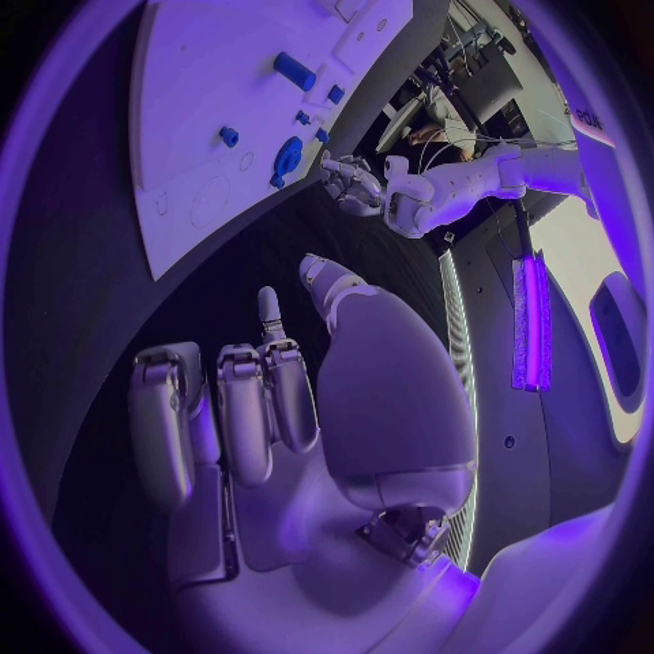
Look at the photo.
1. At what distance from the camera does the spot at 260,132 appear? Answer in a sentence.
The spot at 260,132 appears at a camera distance of 0.170 m.
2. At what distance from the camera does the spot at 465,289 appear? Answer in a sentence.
The spot at 465,289 appears at a camera distance of 1.778 m.
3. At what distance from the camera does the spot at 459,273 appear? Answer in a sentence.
The spot at 459,273 appears at a camera distance of 1.983 m.
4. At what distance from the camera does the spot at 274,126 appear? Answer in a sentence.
The spot at 274,126 appears at a camera distance of 0.180 m.
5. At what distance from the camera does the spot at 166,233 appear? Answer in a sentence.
The spot at 166,233 appears at a camera distance of 0.147 m.
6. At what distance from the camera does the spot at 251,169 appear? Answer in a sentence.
The spot at 251,169 appears at a camera distance of 0.212 m.
